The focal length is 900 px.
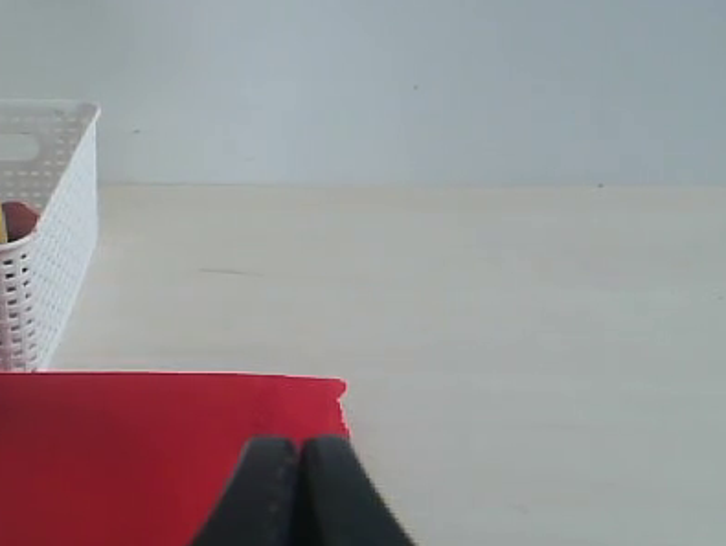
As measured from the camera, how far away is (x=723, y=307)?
572 mm

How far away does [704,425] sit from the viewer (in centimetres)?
47.1

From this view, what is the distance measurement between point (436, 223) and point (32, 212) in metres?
0.281

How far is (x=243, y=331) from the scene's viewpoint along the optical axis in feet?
1.715

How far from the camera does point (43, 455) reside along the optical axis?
0.406 m

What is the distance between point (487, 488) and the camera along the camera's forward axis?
1.386ft

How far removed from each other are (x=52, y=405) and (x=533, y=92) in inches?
16.52

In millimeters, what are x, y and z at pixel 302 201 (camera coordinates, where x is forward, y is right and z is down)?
(679, -46, -54)

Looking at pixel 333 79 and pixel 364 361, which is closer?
pixel 364 361

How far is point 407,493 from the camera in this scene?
41.6cm

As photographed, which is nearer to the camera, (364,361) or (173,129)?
(364,361)

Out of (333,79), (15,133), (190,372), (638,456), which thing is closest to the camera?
(638,456)

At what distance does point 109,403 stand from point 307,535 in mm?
354

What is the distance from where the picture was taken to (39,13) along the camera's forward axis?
0.624m

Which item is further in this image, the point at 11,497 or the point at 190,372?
the point at 190,372

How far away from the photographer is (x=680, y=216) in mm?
684

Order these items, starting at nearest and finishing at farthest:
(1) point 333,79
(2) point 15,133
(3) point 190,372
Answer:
(3) point 190,372 < (2) point 15,133 < (1) point 333,79

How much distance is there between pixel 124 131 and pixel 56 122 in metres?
0.087

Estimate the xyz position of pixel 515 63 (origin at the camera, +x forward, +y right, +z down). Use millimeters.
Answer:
(665, 110, -152)

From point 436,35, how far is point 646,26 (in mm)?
146

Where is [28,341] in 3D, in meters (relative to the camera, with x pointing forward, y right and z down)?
(0.450, -0.170, 0.035)

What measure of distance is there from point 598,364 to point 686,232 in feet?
0.635

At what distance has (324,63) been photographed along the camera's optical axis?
2.153 feet
